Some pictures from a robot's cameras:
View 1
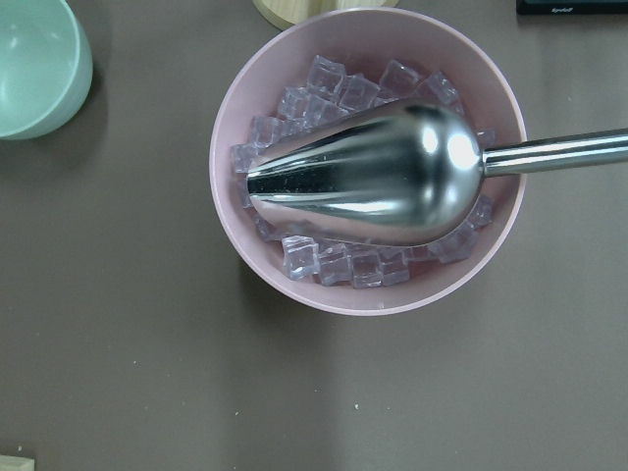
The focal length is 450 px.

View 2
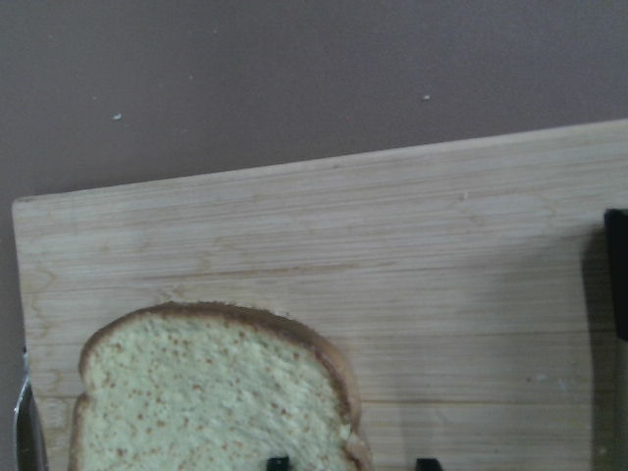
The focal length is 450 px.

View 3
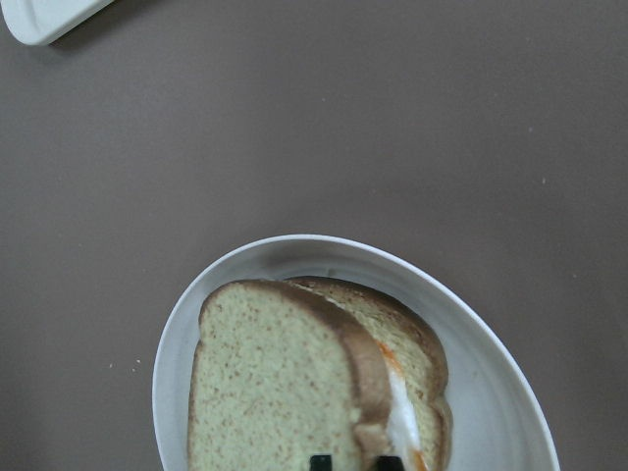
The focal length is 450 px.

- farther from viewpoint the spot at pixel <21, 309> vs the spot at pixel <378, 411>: the spot at pixel <21, 309>
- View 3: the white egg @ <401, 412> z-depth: 7.2 inches
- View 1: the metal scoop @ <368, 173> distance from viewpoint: 11.0 inches
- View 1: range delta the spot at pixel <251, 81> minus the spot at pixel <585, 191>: -2.3 inches
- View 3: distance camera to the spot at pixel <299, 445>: 6.5 inches
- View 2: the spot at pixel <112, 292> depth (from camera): 7.2 inches
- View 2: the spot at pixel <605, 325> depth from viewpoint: 5.5 inches
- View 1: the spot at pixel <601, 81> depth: 14.6 inches
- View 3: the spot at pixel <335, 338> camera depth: 6.2 inches
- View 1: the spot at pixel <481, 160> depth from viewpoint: 10.6 inches
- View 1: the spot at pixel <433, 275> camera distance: 12.1 inches
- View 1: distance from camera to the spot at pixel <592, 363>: 13.8 inches
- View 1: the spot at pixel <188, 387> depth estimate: 14.9 inches
